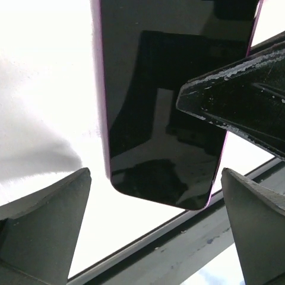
[request] How much distance separates the camera from the dark metal rail located at (x=204, y=249) in mm?
[reply] That's 331 millimetres.
[request] The phone located at (x=162, y=119) or the spot at pixel (x=212, y=91): which one is nearer the camera?
[reply] The spot at pixel (x=212, y=91) is closest.
[request] Which is the more faraway one, the spot at pixel (x=52, y=107) or the spot at pixel (x=20, y=209)?
[reply] The spot at pixel (x=52, y=107) is more distant.
[request] Compute the norm of the vector from the dark metal rail located at (x=204, y=249) to the phone located at (x=162, y=119). I need it in mm.
[reply] Straight line: 278 millimetres.
[request] What distance is the spot at pixel (x=241, y=55) from the camera at in mm?
[reply] 103 millimetres from the camera.
[request] Between the spot at pixel (x=63, y=244) and the spot at pixel (x=283, y=203), which is further from where the shot was taken?
[reply] It's the spot at pixel (x=63, y=244).
[request] Find the depth of the spot at pixel (x=239, y=87). I need it in mm.
[reply] Around 99 millimetres.
